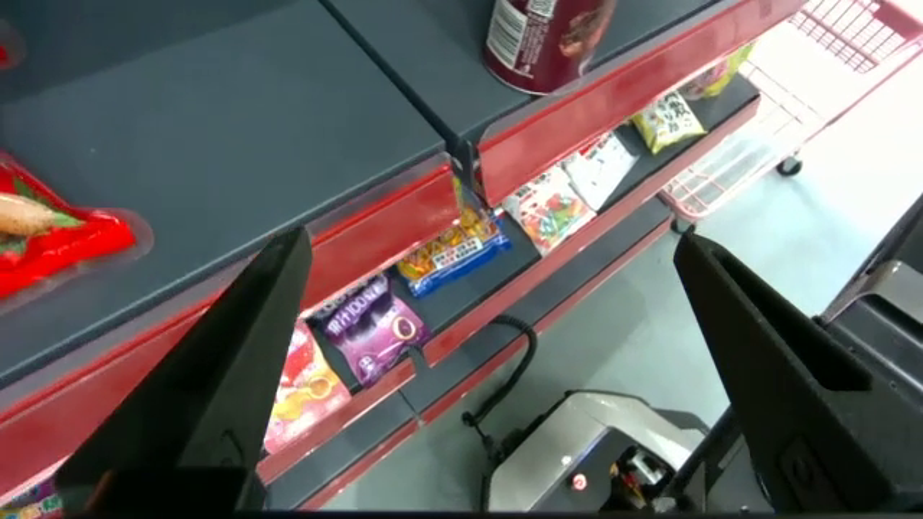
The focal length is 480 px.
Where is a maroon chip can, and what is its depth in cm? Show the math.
Location: (545, 33)
Opposite edges: (485, 47), (596, 47)
Size in pixels = 596 - 485 = 111 px
Real size ~ 6.2 cm
Depth = focal length * real size / size in pixels = 480 * 6.2 / 111 = 26.8 cm
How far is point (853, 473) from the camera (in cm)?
7.1
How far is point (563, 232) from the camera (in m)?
0.737
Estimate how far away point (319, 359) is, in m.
0.591
